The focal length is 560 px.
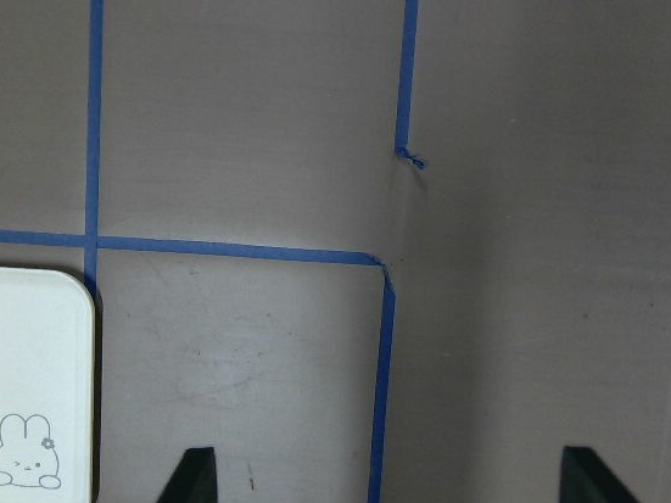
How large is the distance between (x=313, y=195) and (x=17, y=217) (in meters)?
0.236

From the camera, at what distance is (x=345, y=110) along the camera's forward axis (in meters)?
0.441

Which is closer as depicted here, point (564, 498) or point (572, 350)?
point (564, 498)

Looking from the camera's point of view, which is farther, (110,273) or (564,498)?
(110,273)

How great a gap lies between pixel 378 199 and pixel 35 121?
27.4 centimetres

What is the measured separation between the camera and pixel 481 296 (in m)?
0.453

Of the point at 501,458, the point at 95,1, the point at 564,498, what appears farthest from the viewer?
the point at 501,458

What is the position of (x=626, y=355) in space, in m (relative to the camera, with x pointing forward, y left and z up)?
(0.455, -0.238, -0.085)

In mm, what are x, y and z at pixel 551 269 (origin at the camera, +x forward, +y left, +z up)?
(449, -173, -15)

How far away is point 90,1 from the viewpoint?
0.437 metres

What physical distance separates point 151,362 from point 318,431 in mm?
148

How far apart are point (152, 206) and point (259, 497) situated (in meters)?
0.256

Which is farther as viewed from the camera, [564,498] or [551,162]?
[551,162]

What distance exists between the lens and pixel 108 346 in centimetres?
46.3

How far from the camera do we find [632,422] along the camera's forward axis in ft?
1.509

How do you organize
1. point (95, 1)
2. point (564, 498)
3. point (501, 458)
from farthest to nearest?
point (501, 458) > point (95, 1) > point (564, 498)

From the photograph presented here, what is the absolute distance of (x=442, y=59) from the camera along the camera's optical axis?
436 millimetres

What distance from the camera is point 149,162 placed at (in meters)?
0.448

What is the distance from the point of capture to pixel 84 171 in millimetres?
450

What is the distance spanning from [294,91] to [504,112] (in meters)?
0.165

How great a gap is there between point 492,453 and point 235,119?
1.122 ft

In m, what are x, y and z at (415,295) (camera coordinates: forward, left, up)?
(0.454, -0.065, -0.035)

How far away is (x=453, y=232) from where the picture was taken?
44.8 cm
